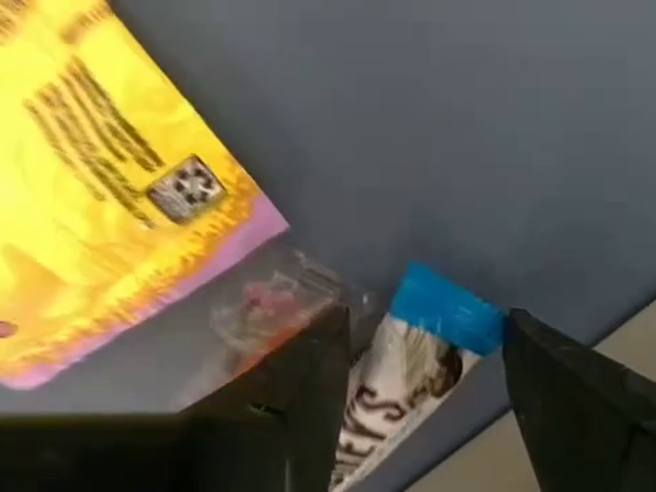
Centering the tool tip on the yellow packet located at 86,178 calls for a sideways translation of 2.6 inches to the left.
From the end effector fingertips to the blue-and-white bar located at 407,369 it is 0.5 inches.
